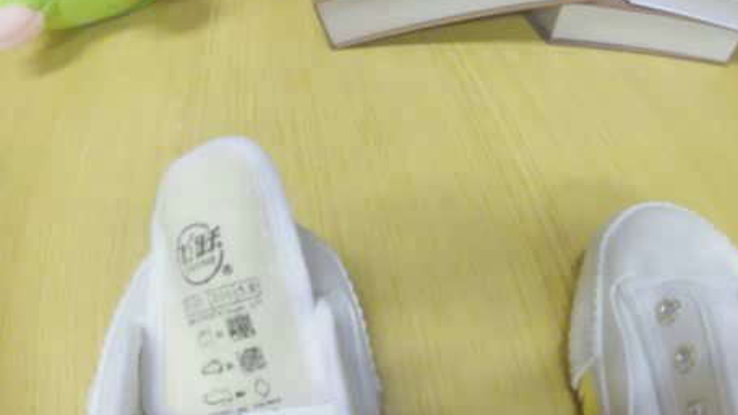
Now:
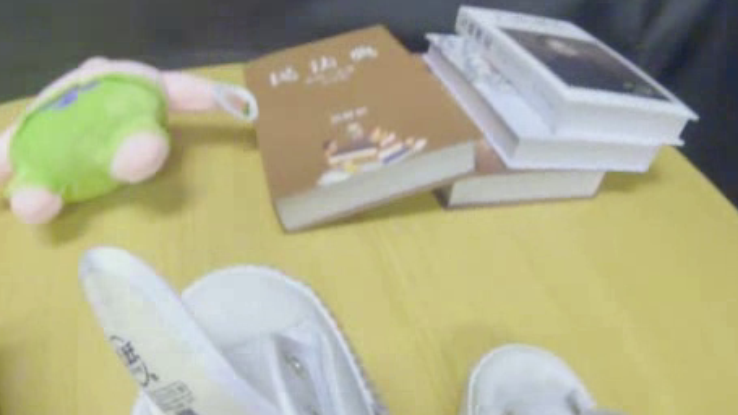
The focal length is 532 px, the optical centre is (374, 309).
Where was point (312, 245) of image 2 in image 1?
[368, 64]
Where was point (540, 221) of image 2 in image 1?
[667, 76]
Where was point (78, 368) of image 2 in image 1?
[26, 217]
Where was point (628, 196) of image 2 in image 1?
out of view
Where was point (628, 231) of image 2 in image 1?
out of view
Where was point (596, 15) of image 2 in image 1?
out of view
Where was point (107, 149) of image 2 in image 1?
out of view
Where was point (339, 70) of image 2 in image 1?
out of view
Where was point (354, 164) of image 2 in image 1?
out of view
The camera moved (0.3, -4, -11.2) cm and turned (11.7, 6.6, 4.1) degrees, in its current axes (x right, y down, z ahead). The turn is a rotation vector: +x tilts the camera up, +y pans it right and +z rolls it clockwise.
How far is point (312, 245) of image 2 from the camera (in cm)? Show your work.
In image 1: (368, 64)
Lens distortion: too large to triangulate
Depth by eye: about 40.1 cm
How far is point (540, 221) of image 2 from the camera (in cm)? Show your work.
In image 1: (667, 76)
Lens distortion: too large to triangulate
Depth by eye: about 45.6 cm
